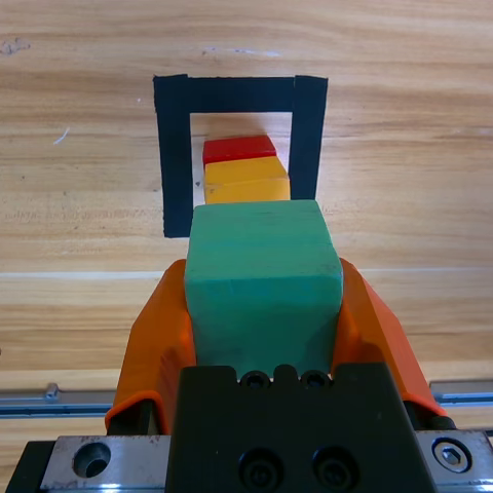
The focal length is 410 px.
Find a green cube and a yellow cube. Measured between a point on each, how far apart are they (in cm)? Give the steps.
Green cube: at (265, 274), depth ≈ 10.4 cm
Yellow cube: at (244, 180), depth ≈ 18.5 cm
Gap across the image ≈ 3.8 cm
Depth gap = 18.5 − 10.4 = 8.1 cm
Straight-line distance = √(gap across the image² + depth gap²) = √(3.8² + 8.1²) = 8.9 cm
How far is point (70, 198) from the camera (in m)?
0.265
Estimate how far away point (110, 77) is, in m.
0.233
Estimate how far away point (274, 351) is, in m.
0.118
